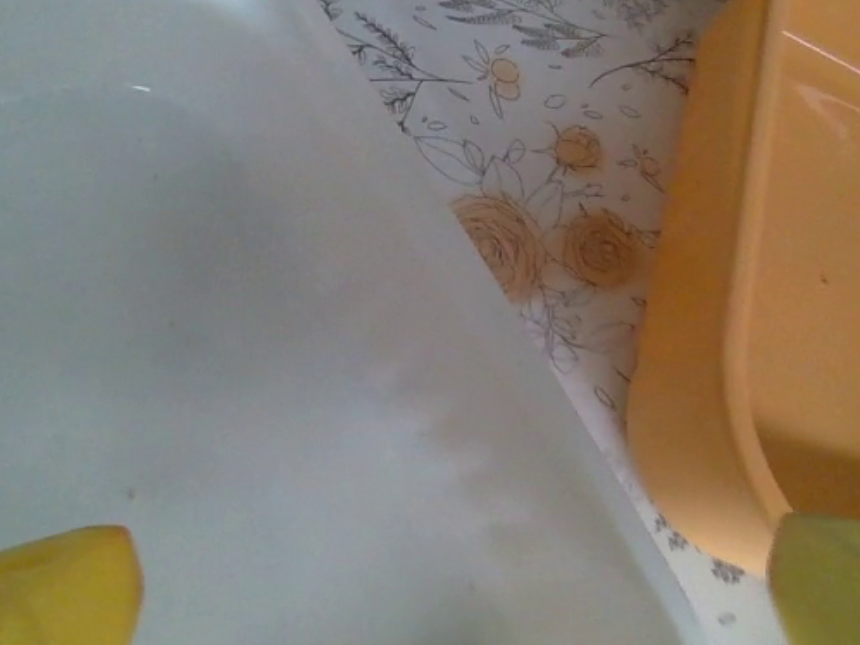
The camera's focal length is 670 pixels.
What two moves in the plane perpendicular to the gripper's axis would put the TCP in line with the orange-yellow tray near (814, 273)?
Shift 13.7 cm to the right and 2.5 cm down.
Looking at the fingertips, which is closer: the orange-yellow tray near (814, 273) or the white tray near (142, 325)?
That's the white tray.
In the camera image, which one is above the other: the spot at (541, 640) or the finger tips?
The finger tips appear above the spot at (541, 640) in the camera image.
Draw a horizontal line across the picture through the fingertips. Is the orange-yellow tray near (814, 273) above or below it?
In the picture, the orange-yellow tray near (814, 273) is above the fingertips.
